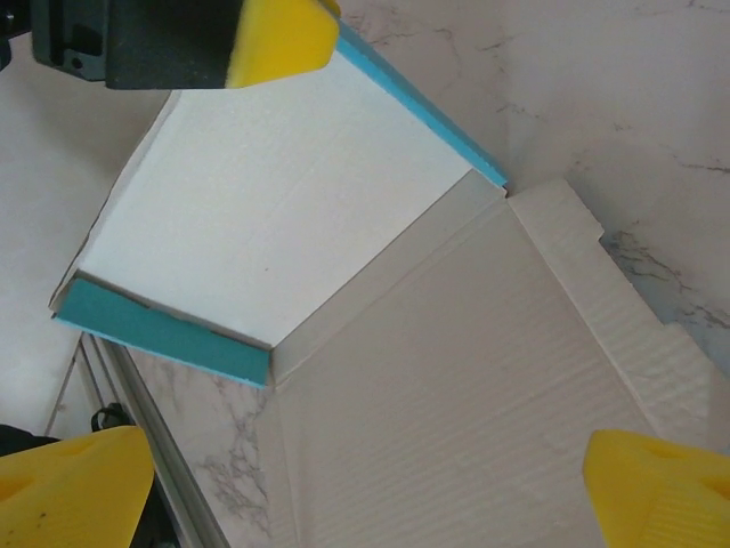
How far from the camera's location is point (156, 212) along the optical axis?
0.685 feet

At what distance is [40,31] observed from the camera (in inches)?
4.87

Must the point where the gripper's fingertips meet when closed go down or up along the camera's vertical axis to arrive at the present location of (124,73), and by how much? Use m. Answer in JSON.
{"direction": "up", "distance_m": 0.093}

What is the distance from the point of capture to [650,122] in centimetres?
17.2

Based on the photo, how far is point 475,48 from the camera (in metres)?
0.243

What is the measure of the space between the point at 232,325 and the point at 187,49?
19.0 cm

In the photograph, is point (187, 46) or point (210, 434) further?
point (210, 434)

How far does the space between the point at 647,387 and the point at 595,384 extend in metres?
0.017

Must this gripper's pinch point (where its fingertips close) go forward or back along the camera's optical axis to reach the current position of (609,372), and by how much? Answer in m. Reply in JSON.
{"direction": "forward", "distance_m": 0.070}

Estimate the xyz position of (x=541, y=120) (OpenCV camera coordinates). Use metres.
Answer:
(0.081, -0.072, 0.206)

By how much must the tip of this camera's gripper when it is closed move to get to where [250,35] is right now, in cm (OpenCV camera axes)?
(-3.3, -10.3, 3.1)

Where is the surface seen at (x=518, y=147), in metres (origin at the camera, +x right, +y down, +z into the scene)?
(0.072, -0.061, 0.211)

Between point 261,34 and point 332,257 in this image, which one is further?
point 332,257

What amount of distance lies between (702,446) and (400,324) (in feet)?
0.436

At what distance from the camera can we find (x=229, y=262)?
0.243 meters

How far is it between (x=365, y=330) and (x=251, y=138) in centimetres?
11.9

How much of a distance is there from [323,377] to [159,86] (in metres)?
0.185

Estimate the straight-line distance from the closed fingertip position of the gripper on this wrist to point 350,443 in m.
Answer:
0.159

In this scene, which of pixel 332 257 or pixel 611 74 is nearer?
pixel 611 74

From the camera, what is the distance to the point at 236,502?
302 mm

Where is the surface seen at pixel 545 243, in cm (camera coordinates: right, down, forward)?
(7.7, -1.4, 19.1)

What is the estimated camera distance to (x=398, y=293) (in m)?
0.242

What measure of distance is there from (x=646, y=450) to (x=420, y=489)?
14.7cm

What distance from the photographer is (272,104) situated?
18.1 cm

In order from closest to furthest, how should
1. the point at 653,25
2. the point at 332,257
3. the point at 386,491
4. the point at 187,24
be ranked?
the point at 187,24, the point at 653,25, the point at 386,491, the point at 332,257

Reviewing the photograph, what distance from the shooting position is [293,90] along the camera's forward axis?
0.179 meters

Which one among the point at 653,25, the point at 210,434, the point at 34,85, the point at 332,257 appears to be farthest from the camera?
the point at 34,85
